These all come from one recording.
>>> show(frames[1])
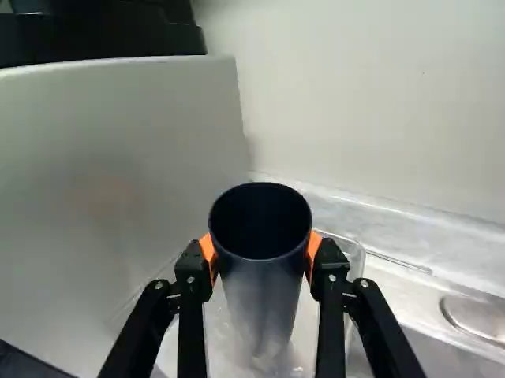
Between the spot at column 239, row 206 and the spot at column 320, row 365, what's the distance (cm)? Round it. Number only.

11

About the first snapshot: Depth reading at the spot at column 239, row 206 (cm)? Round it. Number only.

16

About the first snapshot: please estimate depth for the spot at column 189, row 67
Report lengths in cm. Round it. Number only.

22

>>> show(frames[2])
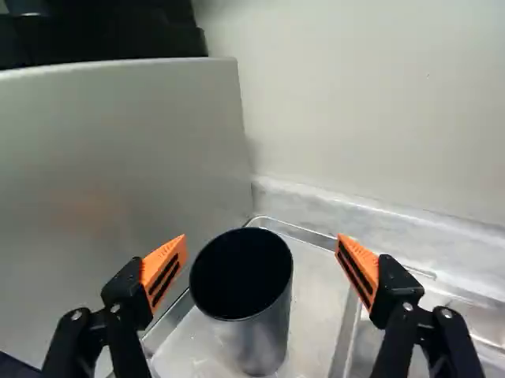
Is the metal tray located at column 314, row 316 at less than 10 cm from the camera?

no

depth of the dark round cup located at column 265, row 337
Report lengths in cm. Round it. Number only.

15

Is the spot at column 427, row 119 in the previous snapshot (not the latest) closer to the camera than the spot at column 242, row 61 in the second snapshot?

yes

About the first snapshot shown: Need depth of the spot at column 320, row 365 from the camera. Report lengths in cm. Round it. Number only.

8

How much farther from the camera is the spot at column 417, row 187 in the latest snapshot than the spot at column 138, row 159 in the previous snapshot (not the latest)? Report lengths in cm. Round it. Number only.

11

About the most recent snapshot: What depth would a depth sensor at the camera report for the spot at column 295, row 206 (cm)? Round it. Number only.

41

